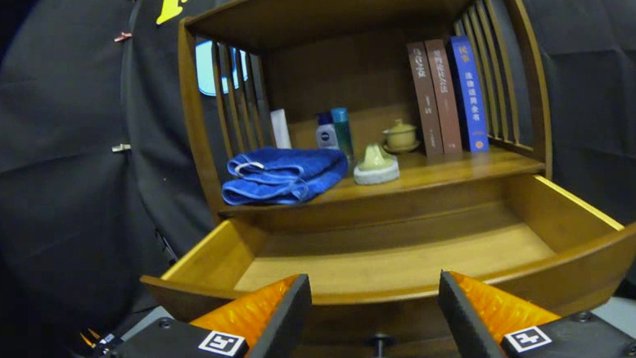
Out of the pulled-out wooden drawer @ [409, 254] and the spot at [182, 149], which one is the farther away?
=> the spot at [182, 149]
Out of the pale green lid @ [376, 164] and the spot at [259, 142], which one is the farther away?
=> the spot at [259, 142]
Out of the wooden countertop @ [454, 169] and the spot at [346, 24], which one is the farther away?
=> the spot at [346, 24]
Estimate how far from the lens the folded blue towel @ [282, 176] is. Use centimetres. No need to be exact.
=> 42 cm
What's the z-distance of the spot at [450, 191] from the camera in centimetres? No need to be exact.
=> 44 cm
In this picture, how far from the camera is the spot at [258, 14] in centimetres? No need to be exact.
=> 38 cm
Given 30 cm, is the spot at [251, 251] nearer the camera than that? Answer yes or no.
=> no
